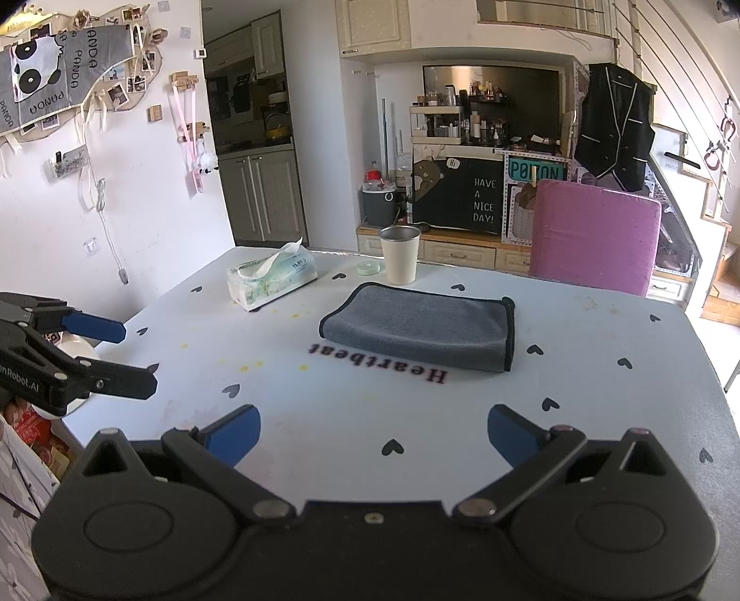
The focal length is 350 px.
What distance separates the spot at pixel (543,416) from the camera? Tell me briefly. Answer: Around 39 cm.
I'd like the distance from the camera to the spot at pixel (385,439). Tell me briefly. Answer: Estimated at 39 cm.
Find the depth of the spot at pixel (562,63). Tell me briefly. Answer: 159 cm or so.
